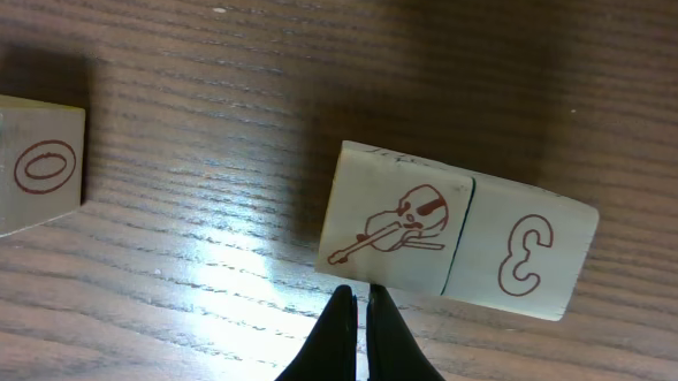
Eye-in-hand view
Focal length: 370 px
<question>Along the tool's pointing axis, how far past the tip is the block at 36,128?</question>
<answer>15 mm</answer>
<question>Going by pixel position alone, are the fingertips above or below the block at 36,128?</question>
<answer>below</answer>
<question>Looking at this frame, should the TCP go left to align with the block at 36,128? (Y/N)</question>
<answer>Y</answer>
